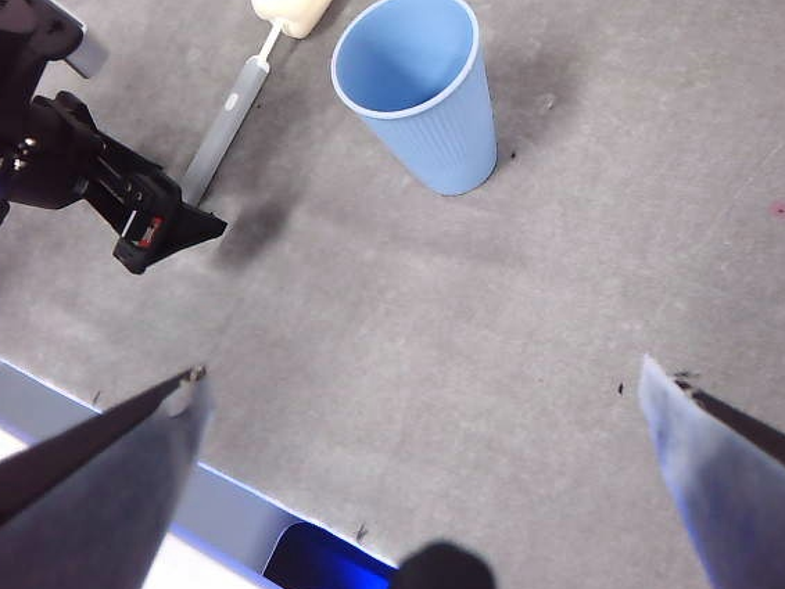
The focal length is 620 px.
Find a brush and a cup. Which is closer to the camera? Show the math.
Brush: at (236, 104), depth ~ 48.8 cm
Cup: at (422, 85), depth ~ 40.3 cm
Comparison: 40.3 < 48.8
Answer: cup
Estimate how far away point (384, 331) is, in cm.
39.1
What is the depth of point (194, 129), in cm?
50.5
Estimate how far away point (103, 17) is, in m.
0.596
